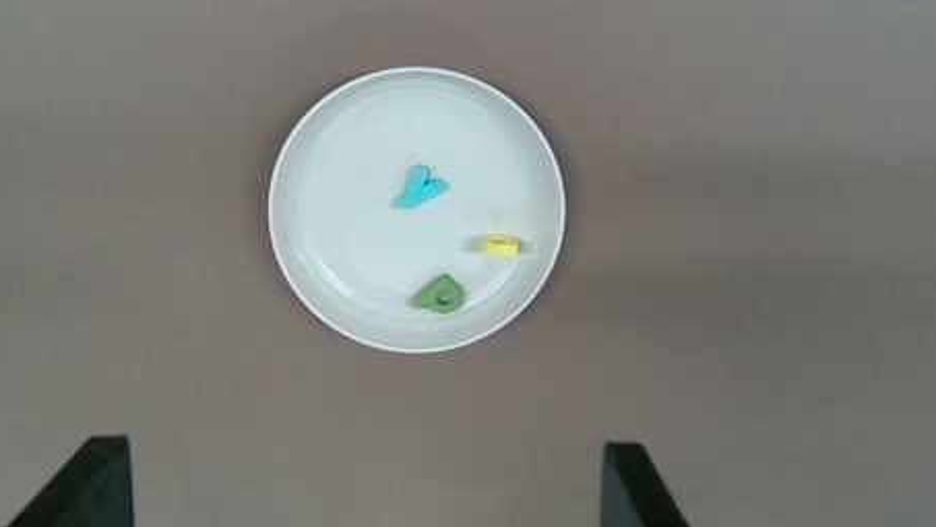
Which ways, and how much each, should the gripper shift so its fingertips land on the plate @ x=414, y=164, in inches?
I'd say 0.2 inches right, 0.7 inches up and 15.3 inches forward.

